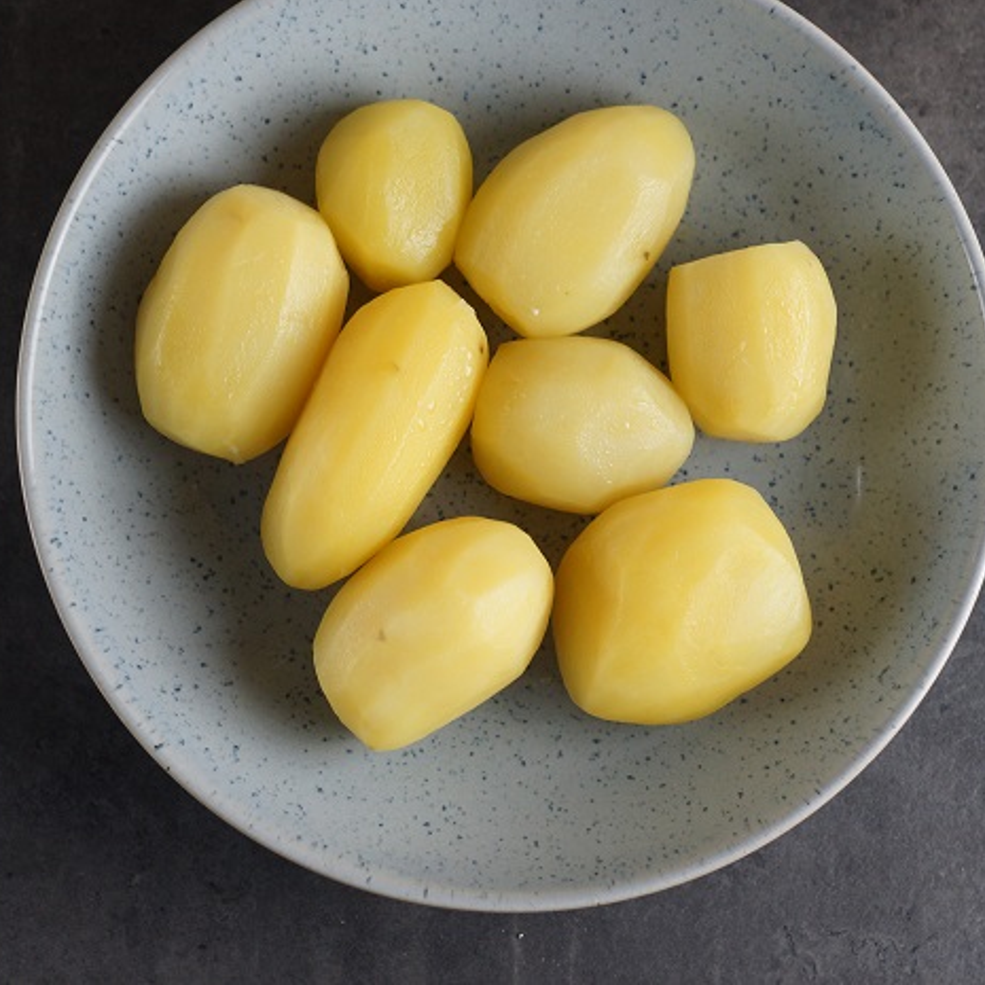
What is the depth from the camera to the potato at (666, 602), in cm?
91.1
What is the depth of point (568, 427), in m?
0.897
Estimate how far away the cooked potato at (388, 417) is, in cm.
91.5
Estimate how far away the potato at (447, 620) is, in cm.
91.5
